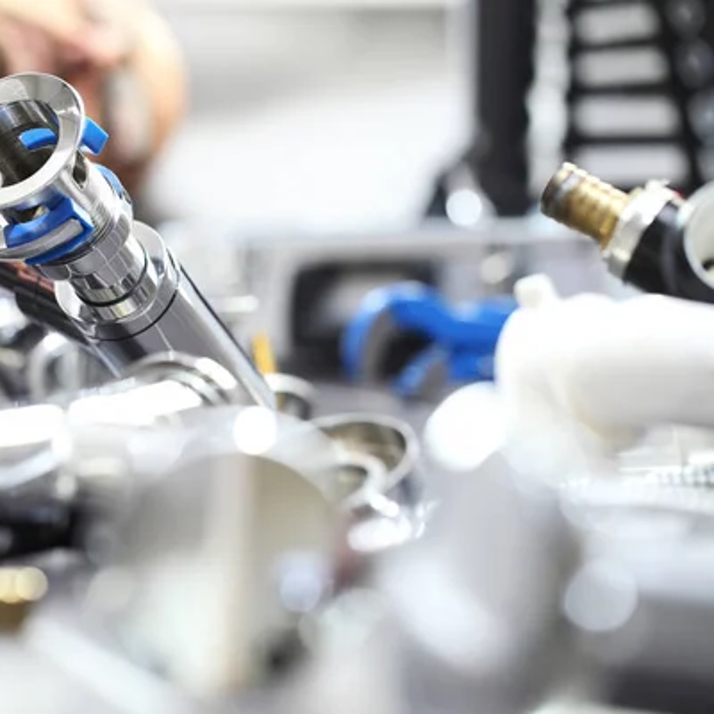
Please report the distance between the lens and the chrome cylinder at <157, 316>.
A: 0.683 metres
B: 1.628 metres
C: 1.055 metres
A
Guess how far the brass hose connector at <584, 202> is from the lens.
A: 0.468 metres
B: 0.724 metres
B
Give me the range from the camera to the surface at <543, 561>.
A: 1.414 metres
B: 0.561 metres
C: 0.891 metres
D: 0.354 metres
B
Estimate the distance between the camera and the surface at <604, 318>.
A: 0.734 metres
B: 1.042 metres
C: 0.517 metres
A
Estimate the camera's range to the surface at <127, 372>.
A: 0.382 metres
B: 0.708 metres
B
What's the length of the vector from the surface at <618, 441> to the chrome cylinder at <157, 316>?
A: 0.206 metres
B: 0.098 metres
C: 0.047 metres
A
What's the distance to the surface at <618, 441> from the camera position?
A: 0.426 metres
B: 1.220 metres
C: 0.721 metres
C
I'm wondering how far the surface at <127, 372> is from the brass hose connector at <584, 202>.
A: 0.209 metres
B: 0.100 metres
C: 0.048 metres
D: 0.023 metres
A
